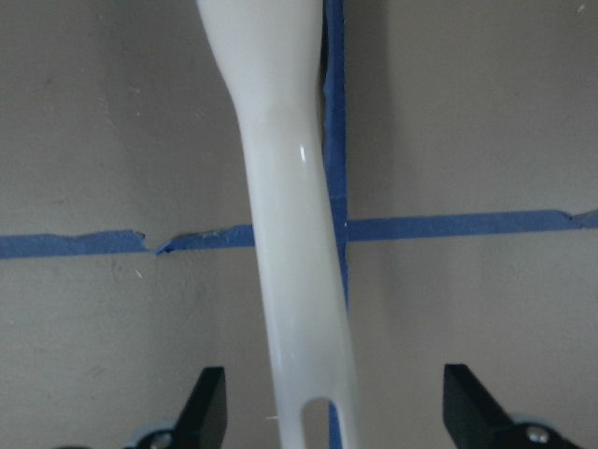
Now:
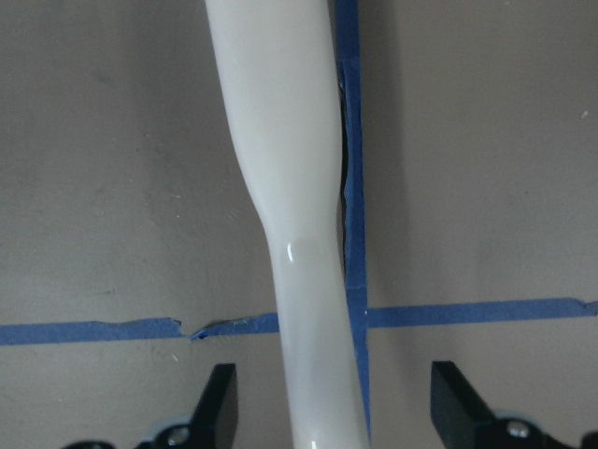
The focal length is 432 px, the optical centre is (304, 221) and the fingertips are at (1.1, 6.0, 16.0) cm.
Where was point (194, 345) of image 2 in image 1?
[160, 260]
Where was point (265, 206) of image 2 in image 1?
[236, 75]
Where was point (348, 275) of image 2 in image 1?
[328, 182]
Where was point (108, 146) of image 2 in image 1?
[56, 30]
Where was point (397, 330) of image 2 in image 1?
[379, 244]
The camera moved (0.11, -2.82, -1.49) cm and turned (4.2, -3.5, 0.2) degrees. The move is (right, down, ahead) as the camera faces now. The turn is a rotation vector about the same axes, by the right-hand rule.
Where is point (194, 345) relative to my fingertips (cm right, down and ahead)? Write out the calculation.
Match in image 1: (160, 260)
Lens distortion: small
Corrected for the turn = (160, 260) rotated by (-4.2, 3.5, -0.2) degrees = (188, 292)
Shift in y = 292 - 345 = -53 px
Pixels from centre = 292 - 221 = 71 px
Depth = (focal length · move down - pixels from centre · move ahead) / shift = (432 · (-2.82) - 71 · (-1.49)) / (-53) = (-1218.24 - (-105.79)) / (-53) = -1112.45 / (-53) = 21.0 cm
Right of the camera = (x - centre x) · depth / focal length = (194 - 304) · 21.0 / 432 = -5.3 cm
Down from the camera = (y - centre y) · depth / focal length = (345 - 221) · 21.0 / 432 = 6.0 cm
Offset = (right, down, depth) - fingertips = (-5.3, 6.0, 21.0) - (1.1, 6.0, 16.0) = (-6.4, 0.0, 5.0) cm
Would closing now pinch that exact spot? no
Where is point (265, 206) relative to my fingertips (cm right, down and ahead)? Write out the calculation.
Match in image 1: (236, 75)
Lens distortion: small
Corrected for the turn = (236, 75) rotated by (-4.2, 3.5, -0.2) degrees = (264, 111)
Shift in y = 111 - 206 = -95 px
Pixels from centre = 111 - 221 = -110 px
Depth = (focal length · move down - pixels from centre · move ahead) / shift = (432 · (-2.82) - (-110) · (-1.49)) / (-95) = (-1218.24 - 163.9) / (-95) = -1382.14 / (-95) = 14.5 cm
Right of the camera = (x - centre x) · depth / focal length = (265 - 304) · 14.5 / 432 = -1.3 cm
Down from the camera = (y - centre y) · depth / focal length = (206 - 221) · 14.5 / 432 = -0.5 cm
Offset = (right, down, depth) - fingertips = (-1.3, -0.5, 14.5) - (1.1, 6.0, 16.0) = (-2.4, -6.5, -1.5) cm
Would closing now pinch that exact spot? no
